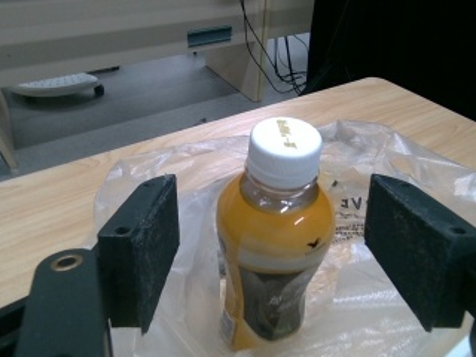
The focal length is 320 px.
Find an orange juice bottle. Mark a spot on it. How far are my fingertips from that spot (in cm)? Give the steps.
Where the fingertips would meet: at (267, 197), depth ≈ 11.2 cm
Orange juice bottle: at (275, 238), depth ≈ 13.8 cm
Ahead = object depth - fingertip depth = 13.8 - 11.2 = 2.6 cm
Right of the fingertips ≈ 0.6 cm
Down from the fingertips ≈ 1.9 cm
Total distance = √(ahead² + right² + down²) = √(2.6² + 0.6² + 1.9²) = 3.3 cm
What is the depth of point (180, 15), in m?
1.276
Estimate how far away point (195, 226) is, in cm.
20.7
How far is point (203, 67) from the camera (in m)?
2.066
